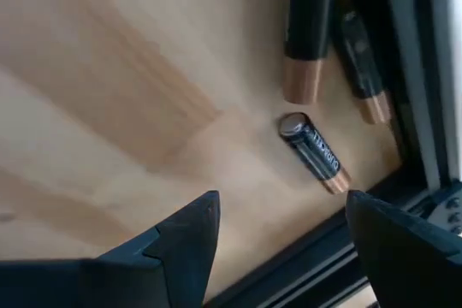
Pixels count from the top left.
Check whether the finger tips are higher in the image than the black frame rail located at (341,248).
yes
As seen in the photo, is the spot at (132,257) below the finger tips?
yes
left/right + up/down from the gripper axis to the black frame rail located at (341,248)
right 0.035m, down 0.050m
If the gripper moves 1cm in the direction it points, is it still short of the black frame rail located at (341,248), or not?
yes
